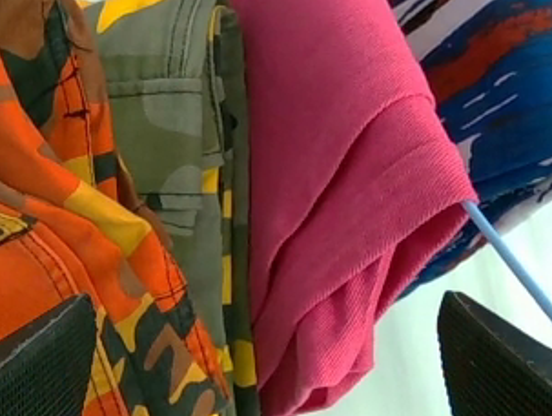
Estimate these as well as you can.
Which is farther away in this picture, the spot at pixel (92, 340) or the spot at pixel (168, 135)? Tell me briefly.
That's the spot at pixel (168, 135).

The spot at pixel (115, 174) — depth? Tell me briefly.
It's 13.0 inches away.

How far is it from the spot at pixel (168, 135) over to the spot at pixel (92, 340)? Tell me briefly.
Around 8.1 inches, point to point.

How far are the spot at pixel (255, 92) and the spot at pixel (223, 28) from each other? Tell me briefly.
Straight line: 1.5 inches.

